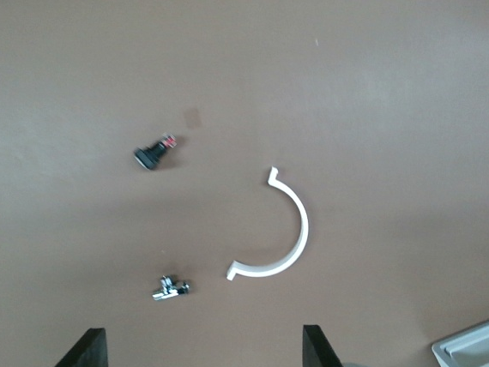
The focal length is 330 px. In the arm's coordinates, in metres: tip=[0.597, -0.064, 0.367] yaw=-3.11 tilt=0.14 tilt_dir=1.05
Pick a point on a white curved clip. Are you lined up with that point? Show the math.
White curved clip: at (238, 268)
Where the gripper would land: (239, 197)
Error right in the image ≈ -0.001 m
Error up in the image ≈ -0.115 m
Image right, in the arm's axes = (cos(yaw), sin(yaw)) = (cos(-3.11), sin(-3.11)) = (-1.000, -0.032)
Image up, in the arm's axes = (-sin(yaw), cos(yaw)) = (0.032, -1.000)
Move = error right · image right + error up · image up = -0.001 · (-1.000, -0.032) + (-0.115) · (0.032, -1.000) = (-0.003, 0.115) m
New position = tip + move = (0.597, -0.064) + (-0.003, 0.115) = (0.594, 0.051) m
Length of the move = √((-0.003)² + 0.115²) = 0.115 m
Lined up (within 0.02 m)? 0.115 ≥ 0.02, so no
